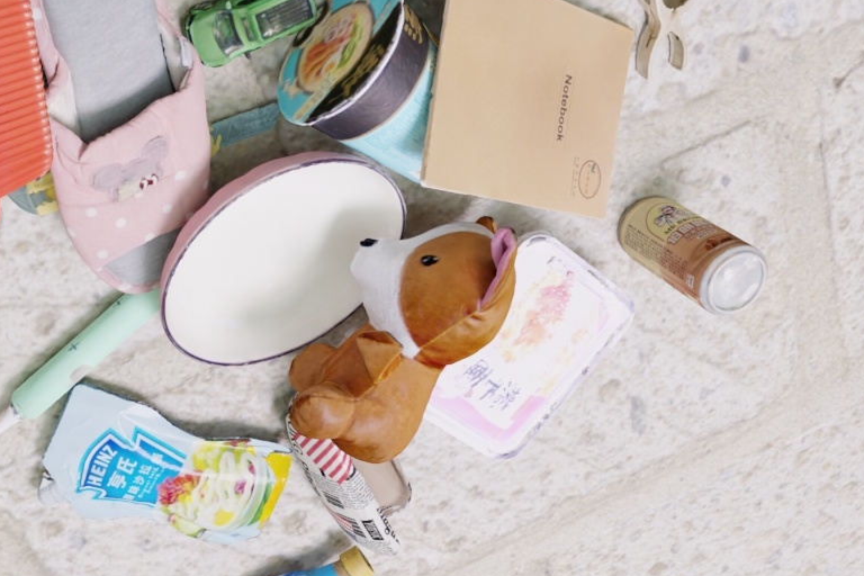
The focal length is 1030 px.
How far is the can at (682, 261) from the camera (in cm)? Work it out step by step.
Edge pixels: (622, 214), (758, 293)
True size ≈ 12.3 cm
Size in pixels = √((758 - 622)² + (293 - 214)²) = 157 px
Depth = focal length × true size / size in pixels = 1030 × 12.3 / 157 = 80.7 cm
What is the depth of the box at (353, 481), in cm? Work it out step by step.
Edge pixels: (286, 415), (391, 555)
True size ≈ 14.1 cm
Size in pixels = √((391 - 286)² + (555 - 415)²) = 175 px
Depth = focal length × true size / size in pixels = 1030 × 14.1 / 175 = 83.0 cm
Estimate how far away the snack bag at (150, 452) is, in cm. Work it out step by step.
Edge pixels: (51, 436), (276, 505)
True size ≈ 18.4 cm
Size in pixels = √((276 - 51)² + (505 - 436)²) = 235 px
Depth = focal length × true size / size in pixels = 1030 × 18.4 / 235 = 80.6 cm
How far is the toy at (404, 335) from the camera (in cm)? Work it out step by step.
Edge pixels: (489, 217), (351, 458)
True size ≈ 19.8 cm
Size in pixels = √((489 - 351)² + (458 - 217)²) = 278 px
Depth = focal length × true size / size in pixels = 1030 × 19.8 / 278 = 73.4 cm
